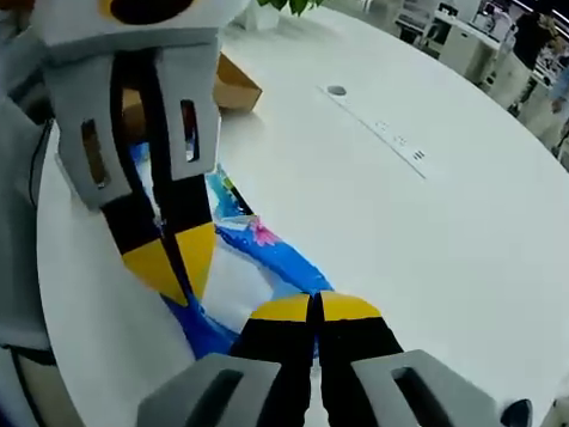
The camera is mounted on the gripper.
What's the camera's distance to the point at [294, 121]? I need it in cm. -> ~38.4 centimetres
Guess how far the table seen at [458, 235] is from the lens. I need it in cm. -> ~28.4 centimetres
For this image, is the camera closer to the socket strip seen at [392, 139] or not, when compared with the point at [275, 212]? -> no
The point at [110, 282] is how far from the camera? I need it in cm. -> ~22.8 centimetres
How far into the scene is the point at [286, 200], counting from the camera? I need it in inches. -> ~11.9 inches
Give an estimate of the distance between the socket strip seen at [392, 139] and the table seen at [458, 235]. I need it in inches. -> ~7.6 inches
